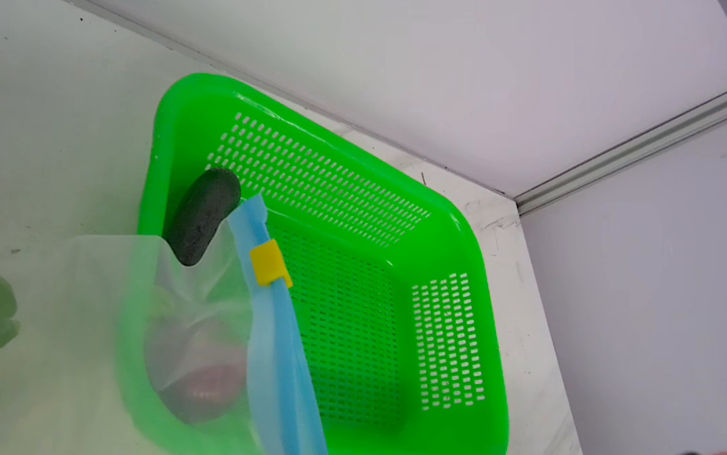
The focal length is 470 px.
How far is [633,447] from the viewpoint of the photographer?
0.76 meters

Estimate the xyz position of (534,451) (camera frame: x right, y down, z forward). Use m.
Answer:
(0.228, 0.286, 0.656)

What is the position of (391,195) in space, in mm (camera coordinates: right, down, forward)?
(25, -29, 488)

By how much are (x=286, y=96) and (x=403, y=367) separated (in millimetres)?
329

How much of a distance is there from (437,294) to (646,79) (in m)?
0.42

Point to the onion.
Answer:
[208, 379]

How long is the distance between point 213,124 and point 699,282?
733mm

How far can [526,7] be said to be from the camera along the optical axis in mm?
541

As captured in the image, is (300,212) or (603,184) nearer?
(300,212)

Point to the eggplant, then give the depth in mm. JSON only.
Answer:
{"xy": [205, 216], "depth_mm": 366}

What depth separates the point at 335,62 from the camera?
55.3 cm

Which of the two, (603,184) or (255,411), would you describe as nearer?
(255,411)

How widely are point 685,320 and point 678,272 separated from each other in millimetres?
66

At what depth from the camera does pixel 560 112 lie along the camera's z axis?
0.72 meters

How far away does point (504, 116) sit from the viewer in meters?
0.70

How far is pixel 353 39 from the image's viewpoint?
529mm

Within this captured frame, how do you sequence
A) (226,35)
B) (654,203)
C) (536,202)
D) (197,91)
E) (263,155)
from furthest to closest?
1. (536,202)
2. (654,203)
3. (226,35)
4. (263,155)
5. (197,91)

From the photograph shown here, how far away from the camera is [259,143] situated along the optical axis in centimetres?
40.4

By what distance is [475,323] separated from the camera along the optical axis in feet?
1.66

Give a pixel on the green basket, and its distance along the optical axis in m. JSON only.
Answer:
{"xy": [469, 424], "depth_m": 0.468}

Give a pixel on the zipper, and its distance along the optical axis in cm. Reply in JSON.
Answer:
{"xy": [279, 372], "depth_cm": 10.6}
